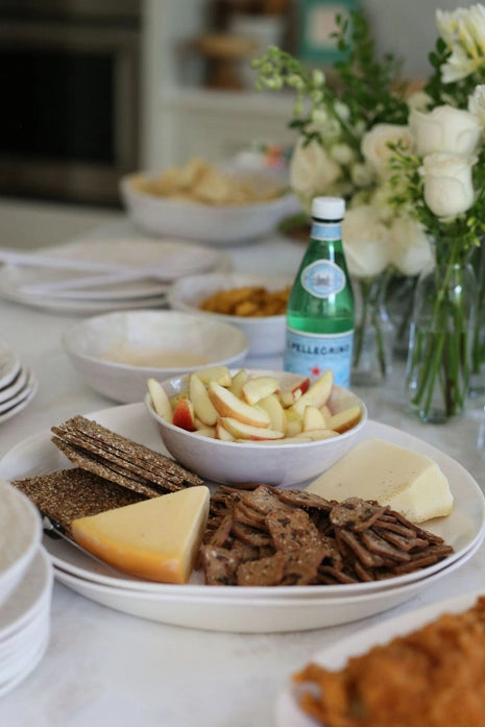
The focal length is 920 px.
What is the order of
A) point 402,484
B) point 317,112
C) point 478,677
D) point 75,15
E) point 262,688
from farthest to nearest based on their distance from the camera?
point 75,15, point 317,112, point 402,484, point 262,688, point 478,677

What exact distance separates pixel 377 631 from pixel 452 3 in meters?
3.29

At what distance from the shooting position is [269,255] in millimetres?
2031

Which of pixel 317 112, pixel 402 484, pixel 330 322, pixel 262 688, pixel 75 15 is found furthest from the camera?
pixel 75 15

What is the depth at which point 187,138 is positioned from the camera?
12.5ft

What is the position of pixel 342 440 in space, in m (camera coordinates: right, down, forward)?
(0.11, 0.08, 0.97)

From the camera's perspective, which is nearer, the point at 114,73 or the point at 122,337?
the point at 122,337

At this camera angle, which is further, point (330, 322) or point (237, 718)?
point (330, 322)

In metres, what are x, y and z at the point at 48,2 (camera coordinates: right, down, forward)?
(-0.76, -1.40, 3.57)

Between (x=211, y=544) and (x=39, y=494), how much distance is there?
19cm

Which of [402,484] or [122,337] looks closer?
[402,484]

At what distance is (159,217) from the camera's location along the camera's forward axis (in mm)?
2021

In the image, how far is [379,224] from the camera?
1320 millimetres

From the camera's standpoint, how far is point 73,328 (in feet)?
4.32

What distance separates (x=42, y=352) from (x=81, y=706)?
2.75 ft

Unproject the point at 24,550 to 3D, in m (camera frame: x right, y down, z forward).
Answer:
(-0.17, 0.14, 0.70)

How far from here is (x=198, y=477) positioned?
3.27 feet

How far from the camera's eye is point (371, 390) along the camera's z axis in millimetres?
1347

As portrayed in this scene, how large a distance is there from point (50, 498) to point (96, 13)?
3.11 m

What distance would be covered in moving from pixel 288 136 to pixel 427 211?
2.56 m

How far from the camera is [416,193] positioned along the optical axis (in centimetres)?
115

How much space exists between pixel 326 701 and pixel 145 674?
202 mm

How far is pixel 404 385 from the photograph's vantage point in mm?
1366
